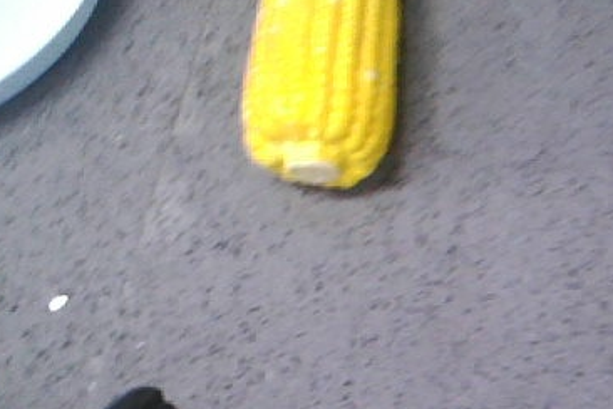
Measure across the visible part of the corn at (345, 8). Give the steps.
Real size: about 4.9 cm
Edges: (260, 4), (399, 12)
Size in pixels = sqrt((399 - 260)^2 + (12 - 4)^2) = 139 px
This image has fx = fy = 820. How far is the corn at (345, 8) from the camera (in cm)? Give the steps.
Distance = focal length * real size / size in pixels = 820 * 4.9 / 139 = 28.9 cm
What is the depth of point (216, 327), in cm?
27.4
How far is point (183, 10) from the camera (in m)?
0.34
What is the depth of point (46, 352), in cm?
27.1
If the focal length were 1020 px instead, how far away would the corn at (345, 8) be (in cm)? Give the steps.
Distance = focal length * real size / size in pixels = 1020 * 4.9 / 139 = 36.0 cm
